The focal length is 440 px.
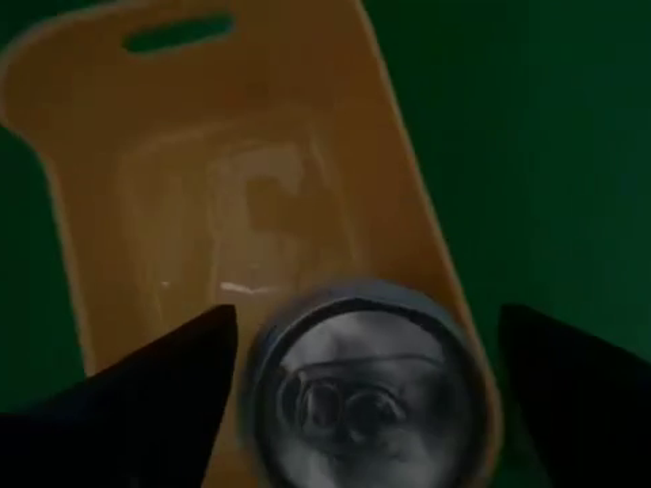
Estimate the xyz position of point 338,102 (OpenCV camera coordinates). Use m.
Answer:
(0.007, -0.077, 0.239)

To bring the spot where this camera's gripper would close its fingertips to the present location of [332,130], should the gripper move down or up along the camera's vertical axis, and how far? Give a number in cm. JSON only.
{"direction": "up", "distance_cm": 8.2}

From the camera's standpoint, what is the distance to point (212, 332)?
0.282ft

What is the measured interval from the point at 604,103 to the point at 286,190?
195 mm

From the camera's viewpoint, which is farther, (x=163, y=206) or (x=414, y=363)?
(x=163, y=206)

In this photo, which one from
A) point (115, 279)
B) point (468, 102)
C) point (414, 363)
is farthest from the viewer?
point (468, 102)

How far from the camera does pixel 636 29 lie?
0.272m

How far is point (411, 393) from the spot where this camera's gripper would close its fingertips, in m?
0.025

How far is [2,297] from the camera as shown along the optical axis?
228 mm

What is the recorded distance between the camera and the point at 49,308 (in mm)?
228

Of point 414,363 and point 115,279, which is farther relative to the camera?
point 115,279

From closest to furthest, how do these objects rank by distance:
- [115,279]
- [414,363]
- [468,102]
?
[414,363], [115,279], [468,102]

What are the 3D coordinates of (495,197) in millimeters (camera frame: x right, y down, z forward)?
(96, -26, 251)

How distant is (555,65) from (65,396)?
298 millimetres

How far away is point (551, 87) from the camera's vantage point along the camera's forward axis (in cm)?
26.3

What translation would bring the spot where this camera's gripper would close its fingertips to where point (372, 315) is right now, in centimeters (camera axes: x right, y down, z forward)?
(0.5, 0.0, 0.7)

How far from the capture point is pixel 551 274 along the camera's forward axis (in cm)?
24.5

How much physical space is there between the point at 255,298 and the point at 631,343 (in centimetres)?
20.4

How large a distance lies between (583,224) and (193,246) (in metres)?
0.218

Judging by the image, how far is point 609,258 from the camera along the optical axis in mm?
248

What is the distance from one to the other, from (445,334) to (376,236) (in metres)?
0.121

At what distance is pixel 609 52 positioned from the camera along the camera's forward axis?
0.269 m

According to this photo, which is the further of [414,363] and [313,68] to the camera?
[313,68]

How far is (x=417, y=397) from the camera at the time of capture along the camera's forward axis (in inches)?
4.45

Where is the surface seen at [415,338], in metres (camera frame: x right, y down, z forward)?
(0.024, 0.025, 0.116)

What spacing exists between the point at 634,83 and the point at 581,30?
4.5cm

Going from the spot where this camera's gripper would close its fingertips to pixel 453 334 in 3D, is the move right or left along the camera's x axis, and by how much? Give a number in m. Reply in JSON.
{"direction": "right", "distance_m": 0.027}
